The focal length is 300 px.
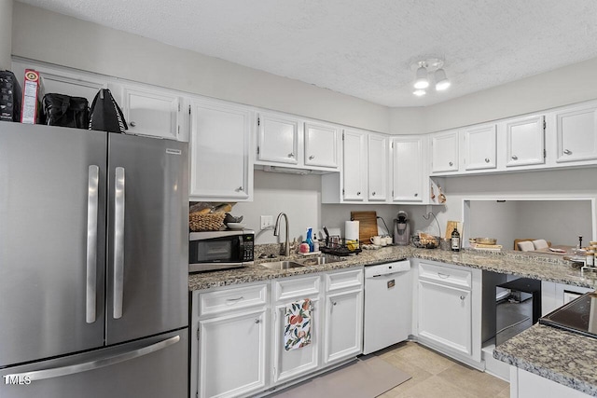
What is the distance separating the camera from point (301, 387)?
7.66ft

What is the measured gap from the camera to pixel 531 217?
9.80 feet

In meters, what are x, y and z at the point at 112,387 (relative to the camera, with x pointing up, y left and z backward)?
(-0.93, 0.92, -1.50)

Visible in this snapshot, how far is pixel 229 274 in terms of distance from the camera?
212 cm

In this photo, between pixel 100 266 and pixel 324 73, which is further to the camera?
pixel 324 73

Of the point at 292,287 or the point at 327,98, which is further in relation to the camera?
the point at 327,98

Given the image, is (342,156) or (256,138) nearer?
(256,138)

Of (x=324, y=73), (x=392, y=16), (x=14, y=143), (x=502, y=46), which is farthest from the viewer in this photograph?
(x=324, y=73)

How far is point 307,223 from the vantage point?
3162mm

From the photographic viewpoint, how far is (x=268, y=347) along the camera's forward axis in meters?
2.15

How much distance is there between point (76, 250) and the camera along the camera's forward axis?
1.42 metres

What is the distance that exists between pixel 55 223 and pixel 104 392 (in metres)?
0.85

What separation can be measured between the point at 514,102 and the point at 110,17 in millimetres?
3286

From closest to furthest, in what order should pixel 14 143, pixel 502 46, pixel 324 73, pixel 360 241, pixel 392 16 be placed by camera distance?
pixel 14 143 < pixel 392 16 < pixel 502 46 < pixel 324 73 < pixel 360 241

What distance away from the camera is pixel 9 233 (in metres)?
1.30

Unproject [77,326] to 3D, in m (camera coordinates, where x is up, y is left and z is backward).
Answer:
(-0.60, 1.03, -1.42)

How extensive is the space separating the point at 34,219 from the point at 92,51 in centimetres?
121

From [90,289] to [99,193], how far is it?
17.8 inches

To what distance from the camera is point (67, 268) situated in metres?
1.40

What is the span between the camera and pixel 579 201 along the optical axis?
102 inches

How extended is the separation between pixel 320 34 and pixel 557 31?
1.56 meters

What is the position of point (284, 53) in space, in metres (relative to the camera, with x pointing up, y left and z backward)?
(1.12, 0.10, -2.34)

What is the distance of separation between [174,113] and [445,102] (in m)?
2.79
